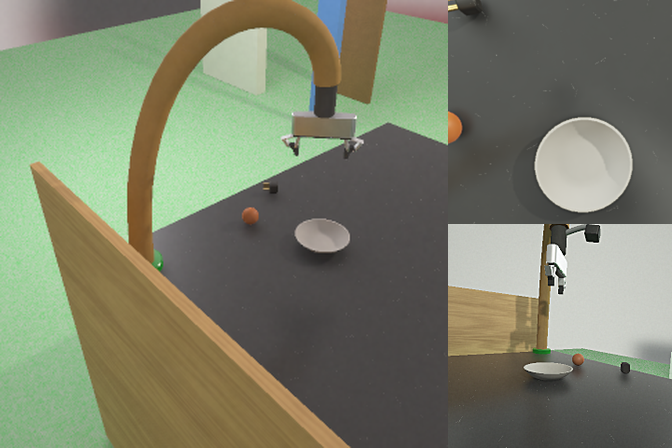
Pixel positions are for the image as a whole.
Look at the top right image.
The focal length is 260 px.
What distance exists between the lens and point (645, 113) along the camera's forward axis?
363 mm

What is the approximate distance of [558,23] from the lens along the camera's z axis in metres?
0.36

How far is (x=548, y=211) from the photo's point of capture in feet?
1.22

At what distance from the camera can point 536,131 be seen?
0.37 m

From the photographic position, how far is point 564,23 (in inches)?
14.10

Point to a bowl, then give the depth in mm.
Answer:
(584,164), 364 mm

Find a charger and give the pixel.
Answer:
[465,2]

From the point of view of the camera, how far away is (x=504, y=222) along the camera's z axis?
374 millimetres

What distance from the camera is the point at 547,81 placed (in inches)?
14.27

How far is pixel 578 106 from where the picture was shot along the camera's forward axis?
0.36 metres
